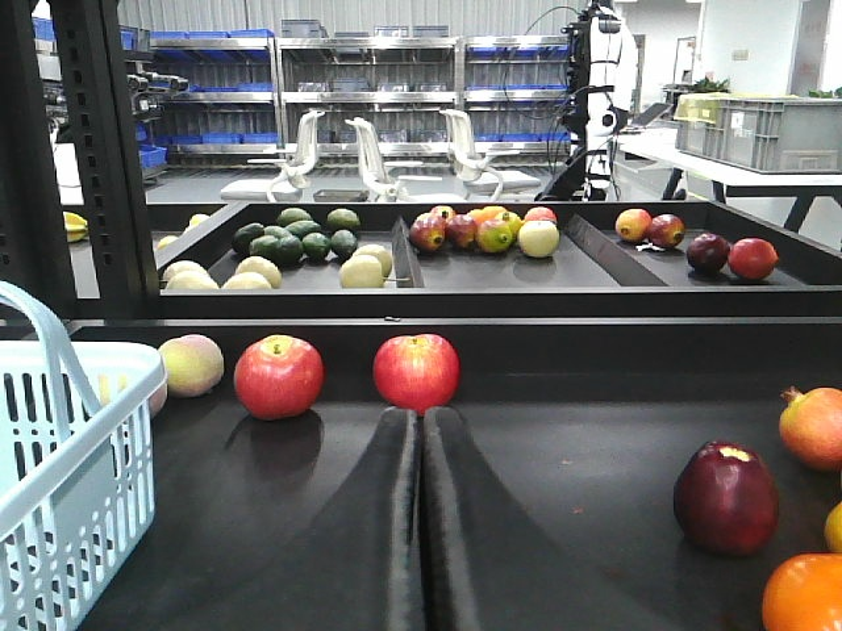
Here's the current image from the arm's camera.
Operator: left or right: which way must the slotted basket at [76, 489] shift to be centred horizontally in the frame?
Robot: Right
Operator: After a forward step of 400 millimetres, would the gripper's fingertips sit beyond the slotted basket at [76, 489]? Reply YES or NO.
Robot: YES
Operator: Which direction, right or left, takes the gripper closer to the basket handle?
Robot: Left
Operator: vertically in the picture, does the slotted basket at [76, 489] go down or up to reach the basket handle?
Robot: Up
